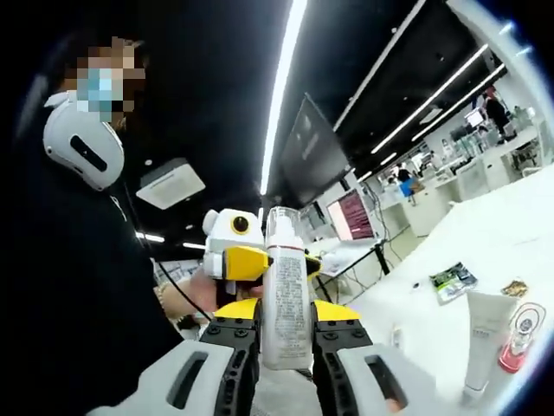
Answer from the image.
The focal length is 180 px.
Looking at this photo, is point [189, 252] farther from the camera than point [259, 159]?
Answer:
Yes.
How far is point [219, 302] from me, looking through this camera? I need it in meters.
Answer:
From where the picture was taken, point [219, 302] is about 0.21 meters away.
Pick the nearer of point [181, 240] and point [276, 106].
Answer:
In this photo, of point [181, 240] and point [276, 106], the one closer to the camera is point [276, 106].
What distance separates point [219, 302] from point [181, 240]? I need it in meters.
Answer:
Point [219, 302] and point [181, 240] are 6.04 meters apart.
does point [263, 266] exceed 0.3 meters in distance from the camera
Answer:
No.
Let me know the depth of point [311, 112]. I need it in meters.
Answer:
From the lens, point [311, 112] is about 0.64 meters away.
